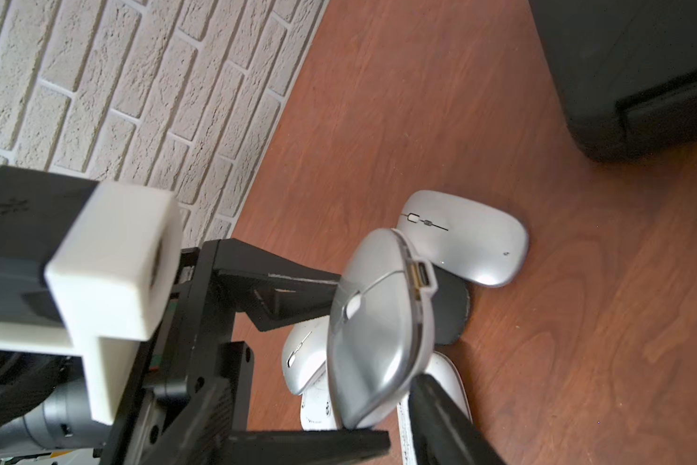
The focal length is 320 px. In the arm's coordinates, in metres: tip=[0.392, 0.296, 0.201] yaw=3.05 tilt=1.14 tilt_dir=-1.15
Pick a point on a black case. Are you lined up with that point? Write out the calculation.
Black case: pixel (661, 17)
Going straight down, the gripper lands at: (526, 388)
Error right in the image ≈ 0.121 m
Error up in the image ≈ 0.159 m
Image right, in the arm's axes = (cos(yaw), sin(yaw)) = (cos(3.05), sin(3.05)) = (-0.996, 0.091)
Image up, in the arm's axes = (-sin(yaw), cos(yaw)) = (-0.091, -0.996)
Move = error right × image right + error up × image up = 0.121 × (-0.996, 0.091) + 0.159 × (-0.091, -0.996) = (-0.135, -0.147) m
New position = tip + move = (0.392, 0.296) + (-0.135, -0.147) = (0.257, 0.149) m
Distance to move = √((-0.135)² + (-0.147)²) = 0.200 m
Lined up (within 0.02 m)? 0.200 ≥ 0.02, so no
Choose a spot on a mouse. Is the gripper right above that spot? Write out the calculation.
Mouse: pixel (473, 239)
Going straight down, the gripper lands at: (526, 388)
Error right in the image ≈ -0.009 m
Error up in the image ≈ 0.099 m
Image right, in the arm's axes = (cos(yaw), sin(yaw)) = (cos(3.05), sin(3.05)) = (-0.996, 0.091)
Image up, in the arm's axes = (-sin(yaw), cos(yaw)) = (-0.091, -0.996)
Move = error right × image right + error up × image up = -0.009 × (-0.996, 0.091) + 0.099 × (-0.091, -0.996) = (0.000, -0.099) m
New position = tip + move = (0.392, 0.296) + (0.000, -0.099) = (0.392, 0.197) m
Distance to move = √(0.000² + (-0.099)²) = 0.099 m
Lined up (within 0.02 m)? 0.099 ≥ 0.02, so no
